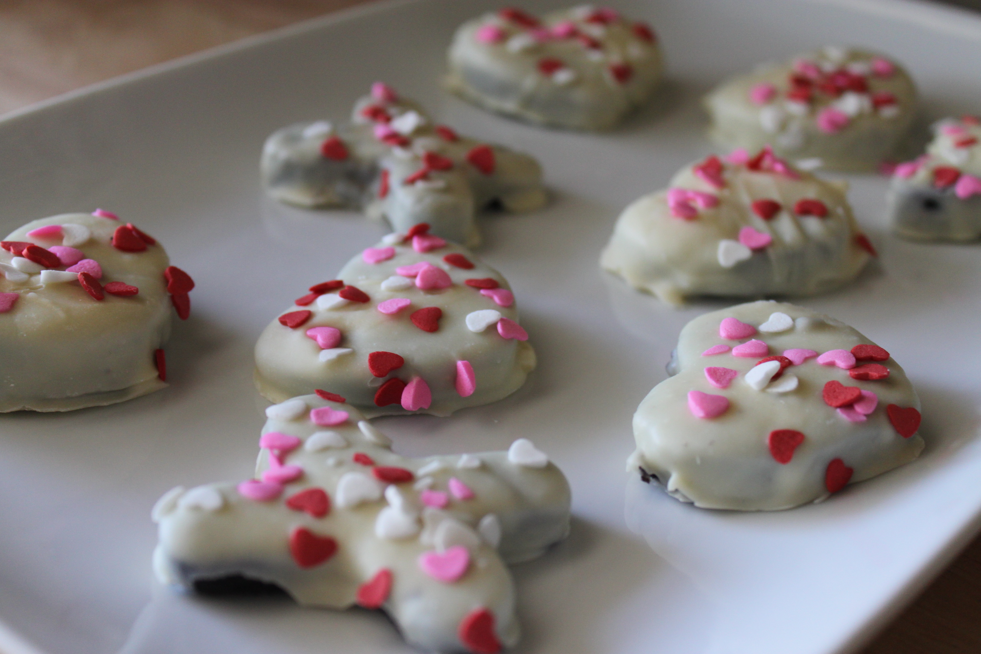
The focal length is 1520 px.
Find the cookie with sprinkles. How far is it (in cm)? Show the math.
Pixel: (774, 410)
Endpoints: (636, 428), (915, 395)
Size in pixels = sqrt((915 - 636)^2 + (428 - 395)^2) = 281 px
Physical size: about 4.6 cm
Distance = focal length * physical size / size in pixels = 1520 * 4.6 / 281 = 24.9 cm
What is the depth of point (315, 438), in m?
0.24
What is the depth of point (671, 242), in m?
0.30
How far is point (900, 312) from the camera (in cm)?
30.0
